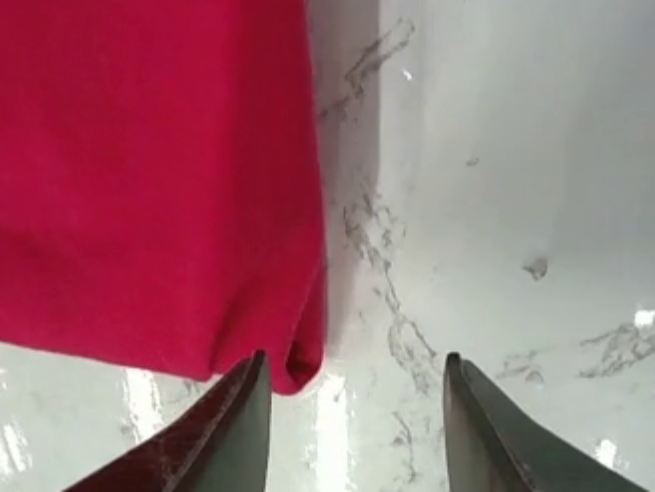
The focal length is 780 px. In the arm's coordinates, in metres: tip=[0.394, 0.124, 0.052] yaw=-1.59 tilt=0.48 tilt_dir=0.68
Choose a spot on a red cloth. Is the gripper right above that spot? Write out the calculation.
Red cloth: pixel (22, 105)
Where the gripper would land: (410, 279)
Offset right in the picture ≈ -0.082 m
Offset up in the picture ≈ 0.040 m
Picture right, in the arm's axes = (cos(yaw), sin(yaw)) = (cos(-1.59), sin(-1.59)) = (-0.019, -1.000)
Picture up, in the arm's axes = (-sin(yaw), cos(yaw)) = (1.000, -0.019)
Move = offset right × picture right + offset up × picture up = -0.082 × (-0.019, -1.000) + 0.040 × (1.000, -0.019) = (0.042, 0.081) m
New position = tip + move = (0.394, 0.124) + (0.042, 0.081) = (0.436, 0.205) m
Distance to move = √(0.042² + 0.081²) = 0.091 m
Lined up (within 0.02 m)? 0.091 ≥ 0.02, so no
